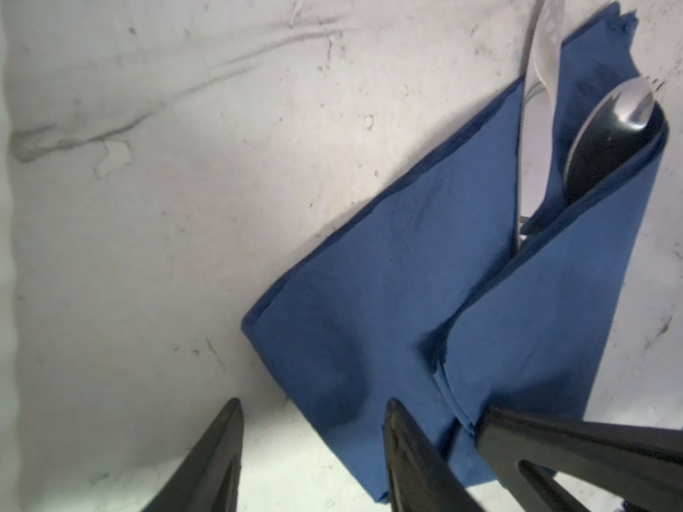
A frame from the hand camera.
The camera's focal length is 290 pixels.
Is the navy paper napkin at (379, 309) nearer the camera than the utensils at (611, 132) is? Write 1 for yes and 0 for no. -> 1
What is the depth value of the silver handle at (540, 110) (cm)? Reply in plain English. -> The silver handle at (540, 110) lies at roughly 12 centimeters from the camera.
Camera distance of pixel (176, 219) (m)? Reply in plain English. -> Looking through the camera, pixel (176, 219) is about 0.08 meters away.
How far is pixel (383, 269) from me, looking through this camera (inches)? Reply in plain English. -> The z-distance from the camera to pixel (383, 269) is 4 inches.
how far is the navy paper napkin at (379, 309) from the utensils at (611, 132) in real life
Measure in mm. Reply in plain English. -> The utensils at (611, 132) and the navy paper napkin at (379, 309) are 124 millimeters apart.
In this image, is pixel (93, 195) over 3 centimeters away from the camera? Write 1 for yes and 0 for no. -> 1
